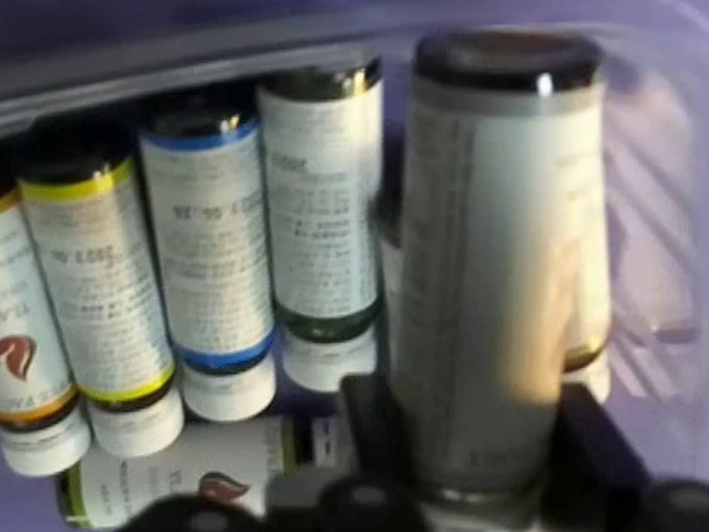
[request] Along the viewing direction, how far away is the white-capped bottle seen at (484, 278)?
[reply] about 15 cm
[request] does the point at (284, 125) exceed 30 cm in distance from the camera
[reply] no
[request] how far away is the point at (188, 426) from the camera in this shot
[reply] about 27 cm
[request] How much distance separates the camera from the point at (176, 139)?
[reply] about 21 cm
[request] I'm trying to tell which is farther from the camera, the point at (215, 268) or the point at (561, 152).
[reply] the point at (215, 268)
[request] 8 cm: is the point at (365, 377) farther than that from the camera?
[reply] yes
